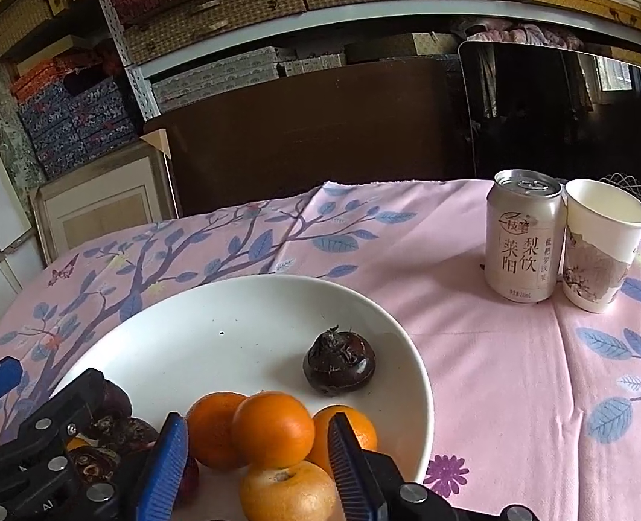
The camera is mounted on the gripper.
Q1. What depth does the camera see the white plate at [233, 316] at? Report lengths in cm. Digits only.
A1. 29.2

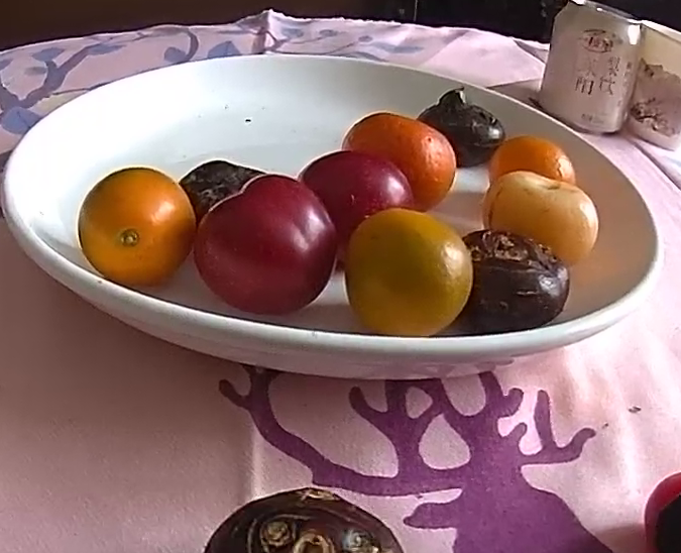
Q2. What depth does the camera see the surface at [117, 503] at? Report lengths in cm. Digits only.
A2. 13.8

